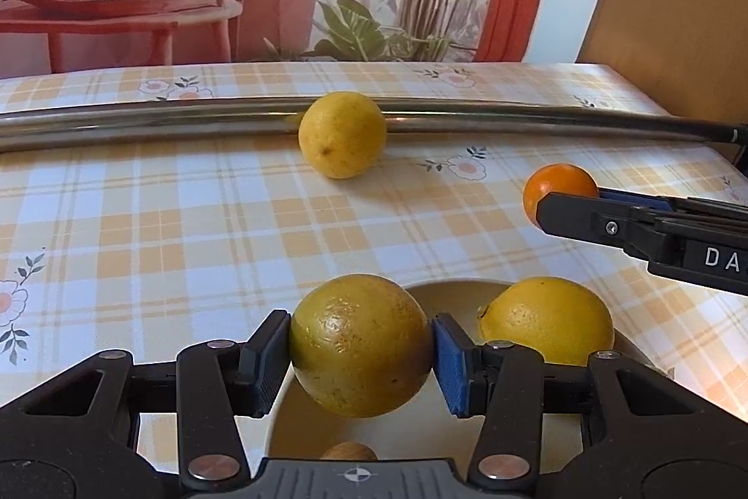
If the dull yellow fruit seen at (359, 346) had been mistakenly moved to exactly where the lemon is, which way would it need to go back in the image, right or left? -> left
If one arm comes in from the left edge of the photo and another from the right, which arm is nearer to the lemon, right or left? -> right
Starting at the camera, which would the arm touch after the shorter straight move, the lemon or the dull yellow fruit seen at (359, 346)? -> the dull yellow fruit
